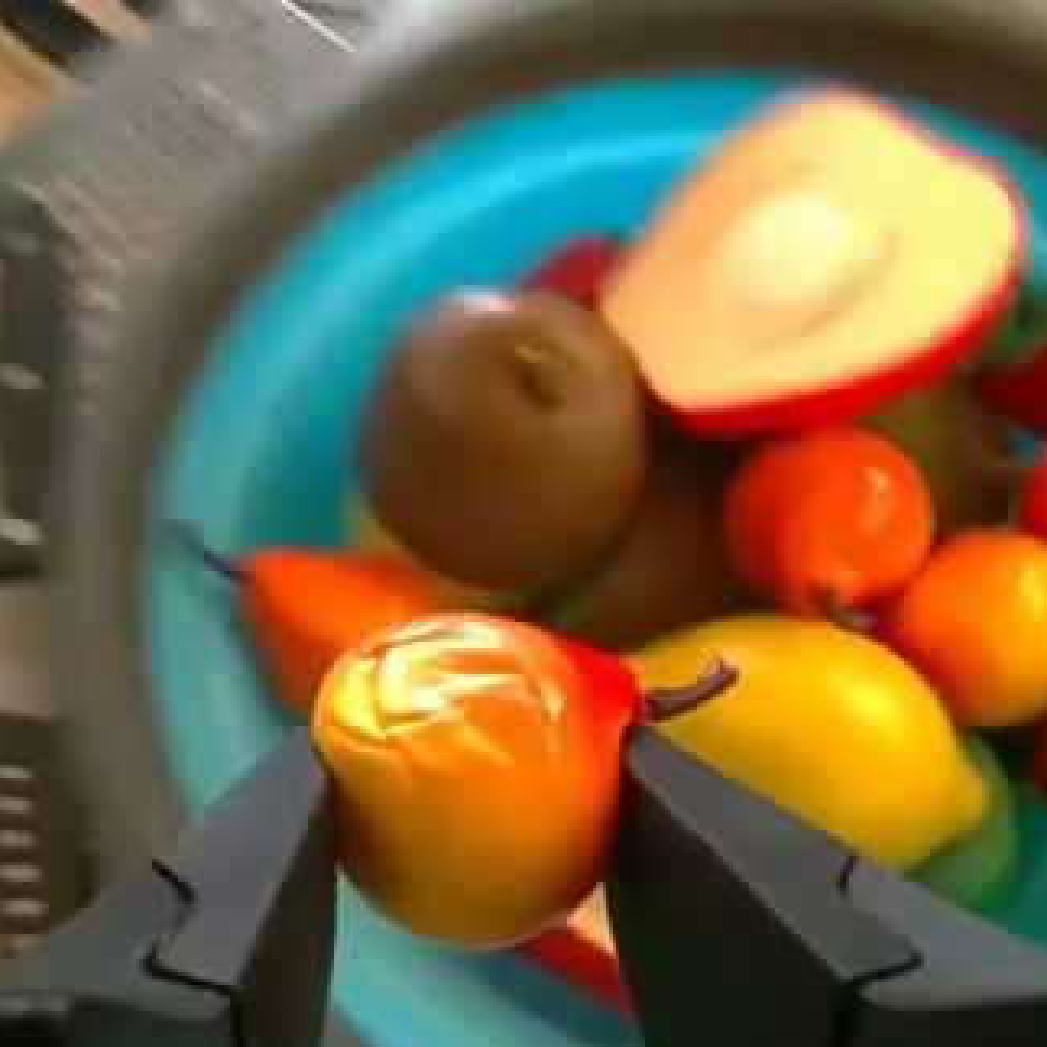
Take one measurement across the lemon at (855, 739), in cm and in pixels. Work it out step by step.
Physical size ≈ 5.3 cm
Opposite edges: (676, 636), (987, 815)
Apparent size = √((987 - 676)² + (815 - 636)²) = 359 px
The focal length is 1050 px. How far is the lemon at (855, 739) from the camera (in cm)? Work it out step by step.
Distance = focal length · physical size / apparent size = 1050 · 5.3 / 359 = 15.5 cm
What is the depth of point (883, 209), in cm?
15.6
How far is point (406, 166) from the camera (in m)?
0.188
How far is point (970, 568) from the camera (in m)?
0.160
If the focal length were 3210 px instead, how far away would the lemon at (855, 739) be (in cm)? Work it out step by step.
Distance = focal length · physical size / apparent size = 3210 · 5.3 / 359 = 47.4 cm
